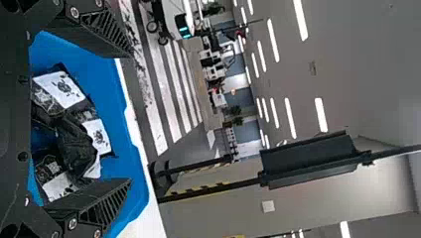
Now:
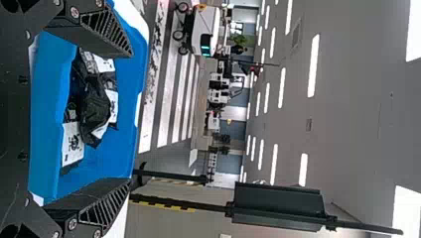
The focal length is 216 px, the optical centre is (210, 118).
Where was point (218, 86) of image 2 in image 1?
[211, 62]
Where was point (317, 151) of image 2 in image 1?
[328, 91]
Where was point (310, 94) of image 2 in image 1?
[304, 37]
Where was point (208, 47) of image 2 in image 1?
[185, 27]
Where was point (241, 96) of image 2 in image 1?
[237, 64]
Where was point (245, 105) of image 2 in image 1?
[243, 71]
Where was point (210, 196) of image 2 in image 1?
[240, 172]
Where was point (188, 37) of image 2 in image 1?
[162, 25]
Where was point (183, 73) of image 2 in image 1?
[171, 63]
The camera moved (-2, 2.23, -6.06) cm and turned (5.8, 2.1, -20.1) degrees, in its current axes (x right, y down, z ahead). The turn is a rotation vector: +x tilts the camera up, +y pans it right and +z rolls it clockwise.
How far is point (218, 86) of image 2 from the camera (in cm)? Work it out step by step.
Same point in image 1: (211, 62)
Lens distortion: small
Without the rotation = (211, 62) rotated by (-5.8, -2.1, 20.1) degrees = (218, 87)
Disparity in y = 87 - 86 = 1 px, too small to triangulate
Depth by eye ~ 974.5 cm
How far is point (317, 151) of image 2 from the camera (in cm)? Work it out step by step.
Same point in image 1: (328, 91)
Lens distortion: small
Without the rotation = (328, 91) rotated by (-5.8, -2.1, 20.1) degrees = (317, 153)
Disparity in y = 153 - 151 = 2 px, too small to triangulate
Depth by eye ~ 384.4 cm
